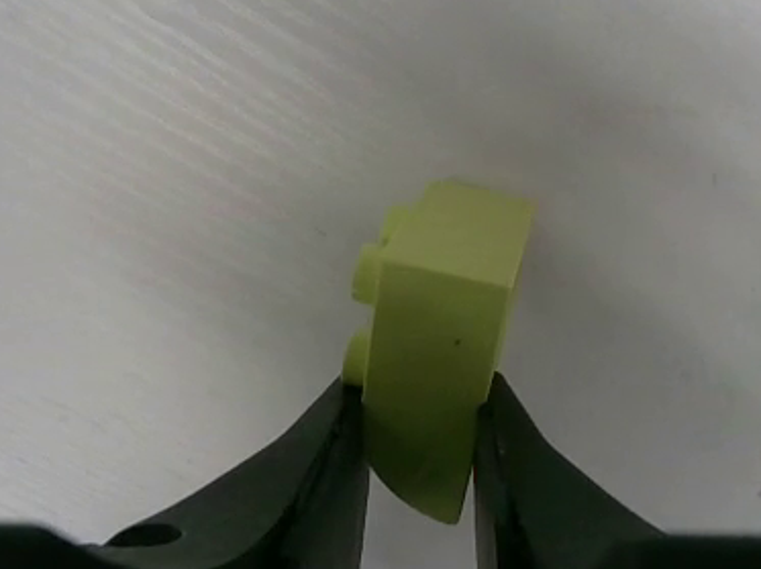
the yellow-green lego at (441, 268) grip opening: 2 cm
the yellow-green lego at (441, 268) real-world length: 5 cm
